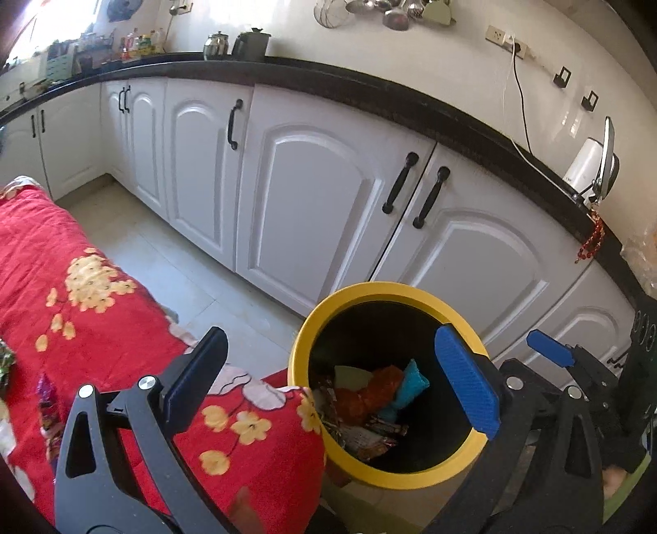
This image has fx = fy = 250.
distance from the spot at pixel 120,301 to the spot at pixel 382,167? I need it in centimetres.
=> Close to 42.6 cm.
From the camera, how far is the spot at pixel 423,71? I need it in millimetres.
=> The depth is 675 mm.
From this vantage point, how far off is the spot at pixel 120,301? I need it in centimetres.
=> That's 15.1 cm.
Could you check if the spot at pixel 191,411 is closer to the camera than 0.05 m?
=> Nope.
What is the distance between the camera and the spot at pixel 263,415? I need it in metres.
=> The camera is 0.139 m from the spot at pixel 263,415.
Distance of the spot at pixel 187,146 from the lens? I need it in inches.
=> Depth: 24.1 in.
